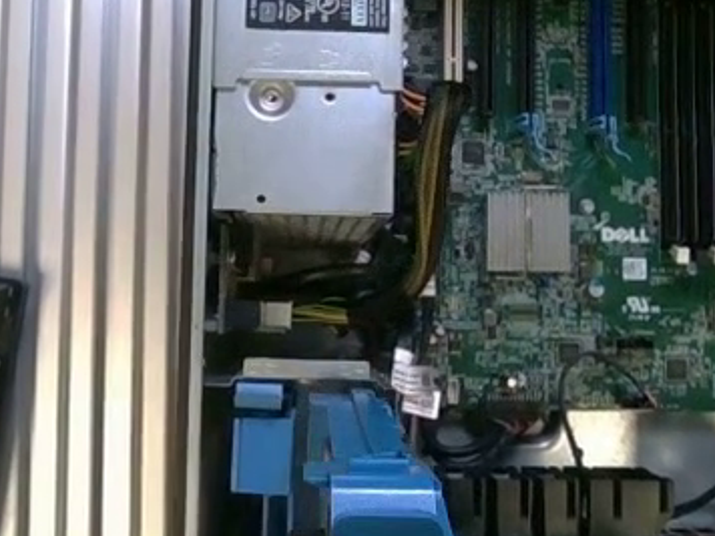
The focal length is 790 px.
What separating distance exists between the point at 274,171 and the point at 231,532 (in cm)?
14.0

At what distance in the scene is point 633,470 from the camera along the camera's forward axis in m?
0.365

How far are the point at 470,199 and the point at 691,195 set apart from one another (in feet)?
0.385

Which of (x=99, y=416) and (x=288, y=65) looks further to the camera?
(x=99, y=416)

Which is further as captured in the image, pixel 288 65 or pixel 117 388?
pixel 117 388

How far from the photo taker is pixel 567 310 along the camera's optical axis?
1.380ft

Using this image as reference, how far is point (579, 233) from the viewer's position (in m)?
0.423

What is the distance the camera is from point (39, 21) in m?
0.430

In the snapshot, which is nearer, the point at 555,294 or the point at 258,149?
the point at 258,149

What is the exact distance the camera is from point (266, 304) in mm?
327

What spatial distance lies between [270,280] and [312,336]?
0.115 ft

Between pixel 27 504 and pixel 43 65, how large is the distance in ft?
0.792

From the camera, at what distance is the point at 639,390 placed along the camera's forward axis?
0.419 meters

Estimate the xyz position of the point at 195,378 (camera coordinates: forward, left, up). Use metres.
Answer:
(0.258, 0.053, -0.036)

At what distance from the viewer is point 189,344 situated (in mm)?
259

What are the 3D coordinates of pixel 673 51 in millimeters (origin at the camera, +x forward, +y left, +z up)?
(430, -170, 117)

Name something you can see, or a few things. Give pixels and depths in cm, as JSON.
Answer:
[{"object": "motherboard", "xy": [659, 189], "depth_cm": 42.7}]

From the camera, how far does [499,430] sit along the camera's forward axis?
409mm
